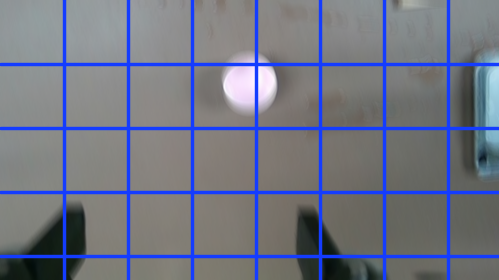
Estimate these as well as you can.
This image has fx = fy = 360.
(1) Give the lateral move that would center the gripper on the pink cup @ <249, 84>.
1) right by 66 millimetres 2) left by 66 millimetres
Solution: 1
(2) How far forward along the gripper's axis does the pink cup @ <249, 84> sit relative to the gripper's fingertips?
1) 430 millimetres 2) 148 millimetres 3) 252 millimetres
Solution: 1
